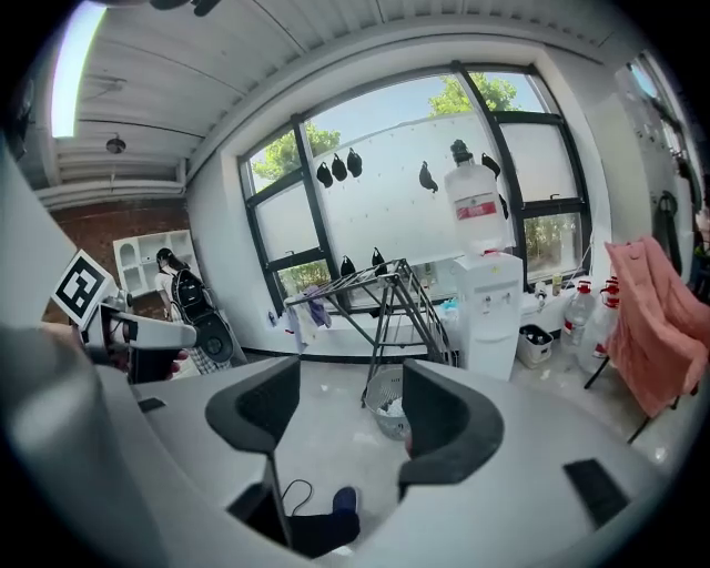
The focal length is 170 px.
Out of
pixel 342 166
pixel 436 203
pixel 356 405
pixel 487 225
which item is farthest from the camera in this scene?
pixel 342 166

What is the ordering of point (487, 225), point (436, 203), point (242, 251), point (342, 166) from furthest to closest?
point (242, 251)
point (342, 166)
point (436, 203)
point (487, 225)

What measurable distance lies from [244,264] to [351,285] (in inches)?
59.60

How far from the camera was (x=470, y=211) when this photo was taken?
26.21 inches

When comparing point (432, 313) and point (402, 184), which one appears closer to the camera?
point (432, 313)

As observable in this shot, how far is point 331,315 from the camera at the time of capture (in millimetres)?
1774

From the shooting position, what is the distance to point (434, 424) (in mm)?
58

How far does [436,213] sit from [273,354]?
2.30m

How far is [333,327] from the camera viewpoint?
148.8 cm

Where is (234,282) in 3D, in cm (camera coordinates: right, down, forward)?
(-139.9, 1.8, 177.2)

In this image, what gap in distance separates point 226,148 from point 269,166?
1.910 ft

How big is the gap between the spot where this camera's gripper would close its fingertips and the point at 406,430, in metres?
0.94

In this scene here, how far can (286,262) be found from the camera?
1.77 meters

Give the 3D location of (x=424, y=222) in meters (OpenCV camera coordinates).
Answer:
(0.614, -0.494, 1.308)

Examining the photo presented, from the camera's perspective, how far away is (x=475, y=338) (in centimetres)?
76.3

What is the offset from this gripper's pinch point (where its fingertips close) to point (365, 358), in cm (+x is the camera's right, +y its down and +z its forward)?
(13.2, 64.7, 131.3)

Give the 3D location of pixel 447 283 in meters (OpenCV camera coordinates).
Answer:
(0.877, 0.023, 1.410)

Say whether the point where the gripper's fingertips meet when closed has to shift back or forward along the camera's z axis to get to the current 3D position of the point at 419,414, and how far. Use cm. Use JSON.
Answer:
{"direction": "back", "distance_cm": 3.7}

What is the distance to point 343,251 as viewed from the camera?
1.61 meters

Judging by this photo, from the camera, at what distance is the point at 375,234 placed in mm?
1469

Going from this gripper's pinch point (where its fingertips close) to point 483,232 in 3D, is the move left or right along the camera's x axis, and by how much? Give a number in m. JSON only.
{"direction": "right", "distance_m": 0.637}

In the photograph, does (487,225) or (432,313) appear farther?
(432,313)

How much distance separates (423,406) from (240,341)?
271.7 cm

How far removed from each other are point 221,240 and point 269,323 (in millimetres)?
1157

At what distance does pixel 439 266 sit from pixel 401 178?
2.764 ft

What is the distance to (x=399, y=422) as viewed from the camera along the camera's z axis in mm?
634

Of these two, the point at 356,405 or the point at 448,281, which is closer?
the point at 356,405
